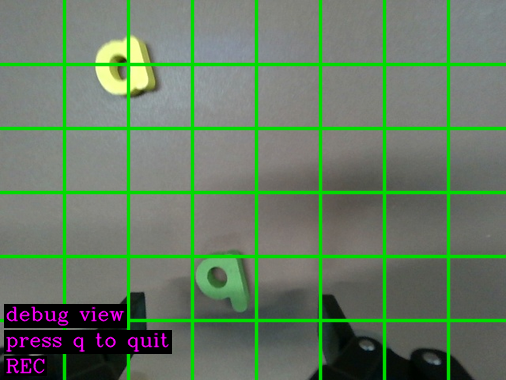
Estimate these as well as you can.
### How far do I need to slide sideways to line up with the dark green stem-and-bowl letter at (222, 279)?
Left: 0.7 centimeters

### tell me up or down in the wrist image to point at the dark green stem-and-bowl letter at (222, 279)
Up

